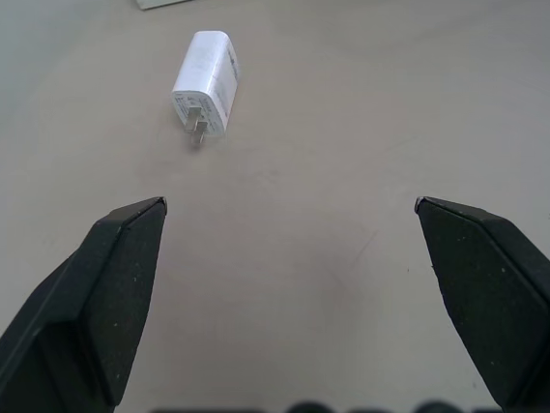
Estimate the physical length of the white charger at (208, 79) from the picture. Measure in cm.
5.8 cm
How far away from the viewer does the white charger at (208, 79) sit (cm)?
17.9 cm
